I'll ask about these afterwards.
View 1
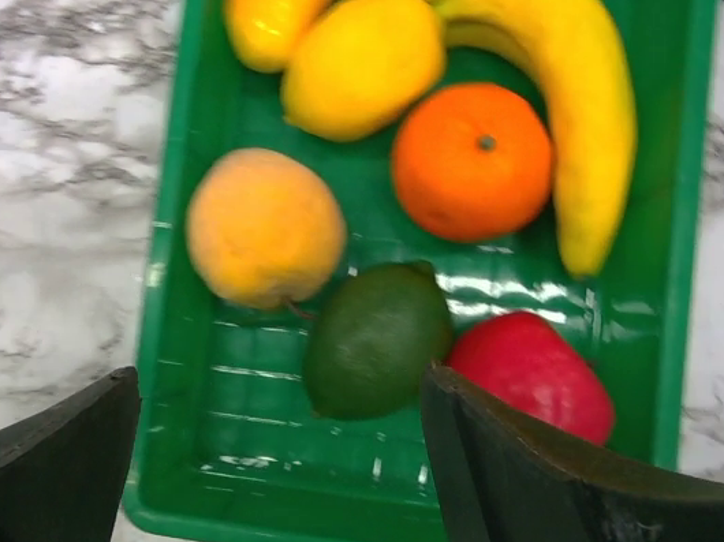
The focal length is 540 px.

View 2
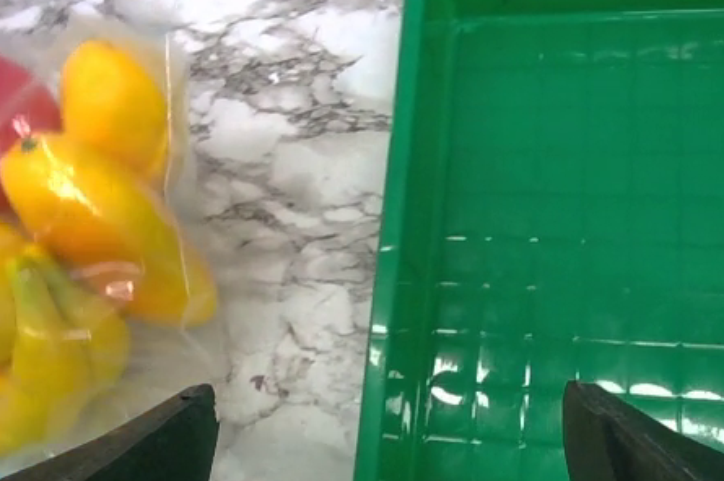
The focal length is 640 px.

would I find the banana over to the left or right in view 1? Right.
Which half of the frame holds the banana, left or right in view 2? Left.
